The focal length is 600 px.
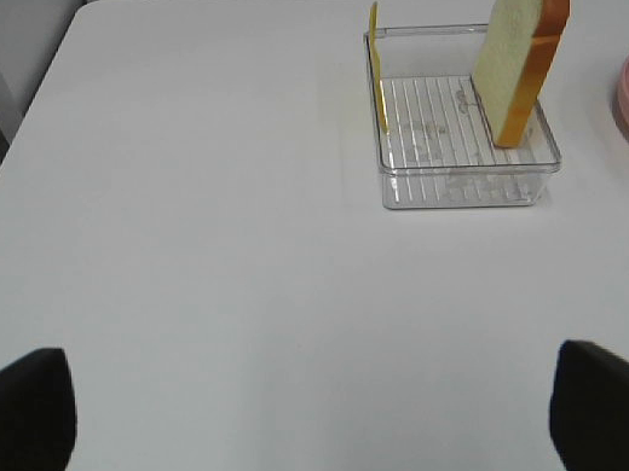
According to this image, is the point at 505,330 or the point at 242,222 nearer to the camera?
the point at 505,330

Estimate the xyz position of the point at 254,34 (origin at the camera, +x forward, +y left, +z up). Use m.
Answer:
(0.638, 0.064, 0.215)

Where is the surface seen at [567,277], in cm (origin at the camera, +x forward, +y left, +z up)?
(43.3, -18.2, -3.0)

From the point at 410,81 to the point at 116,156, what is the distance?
28.6 cm

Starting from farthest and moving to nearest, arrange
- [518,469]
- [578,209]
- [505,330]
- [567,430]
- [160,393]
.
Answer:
[578,209]
[505,330]
[160,393]
[518,469]
[567,430]

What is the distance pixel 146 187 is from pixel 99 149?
0.069 meters

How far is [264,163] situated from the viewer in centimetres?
51.3

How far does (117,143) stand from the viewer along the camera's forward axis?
0.531m

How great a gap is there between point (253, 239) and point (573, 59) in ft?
1.258

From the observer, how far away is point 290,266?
0.442 meters

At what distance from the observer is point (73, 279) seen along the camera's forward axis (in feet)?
1.433

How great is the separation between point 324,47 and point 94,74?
234 millimetres

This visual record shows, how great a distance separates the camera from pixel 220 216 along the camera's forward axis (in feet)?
1.556

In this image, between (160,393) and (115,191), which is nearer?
(160,393)

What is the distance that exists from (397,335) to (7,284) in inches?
11.08

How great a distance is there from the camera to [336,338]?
1.319 feet

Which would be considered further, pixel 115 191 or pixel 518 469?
pixel 115 191

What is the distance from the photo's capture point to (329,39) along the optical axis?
63.2 cm

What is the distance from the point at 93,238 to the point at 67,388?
1.200 ft

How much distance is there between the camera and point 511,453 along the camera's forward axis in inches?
13.88

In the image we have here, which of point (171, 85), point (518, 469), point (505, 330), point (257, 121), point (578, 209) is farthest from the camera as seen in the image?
point (171, 85)

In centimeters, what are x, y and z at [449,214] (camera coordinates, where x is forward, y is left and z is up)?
(47.3, -10.7, 1.7)

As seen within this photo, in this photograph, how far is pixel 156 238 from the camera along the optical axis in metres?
0.461
